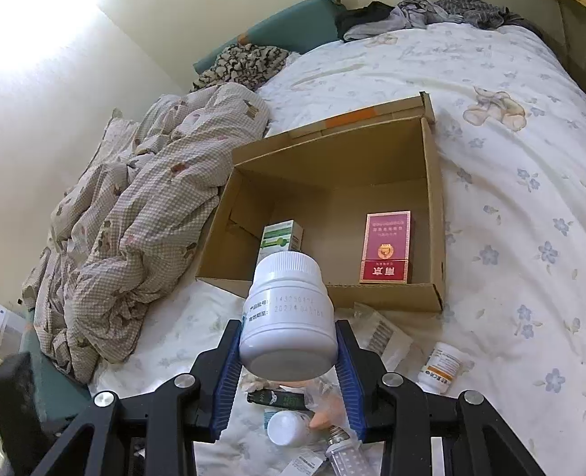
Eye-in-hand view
Input: depth of the small orange-labelled bottle @ 439,367
Output: 19.7 centimeters.
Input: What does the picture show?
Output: A black gripper is in front of an open cardboard box with two small packages inside, on a floral sheet scattered with bottles and other small items beside a bunched checked cloth.
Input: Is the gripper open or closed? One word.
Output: Open
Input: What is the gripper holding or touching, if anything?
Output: A white plastic bottle
Input: For the squat white pill bottle @ 288,316 and the spot at 70,119, whose distance to the camera is larger?
Output: The spot at 70,119.
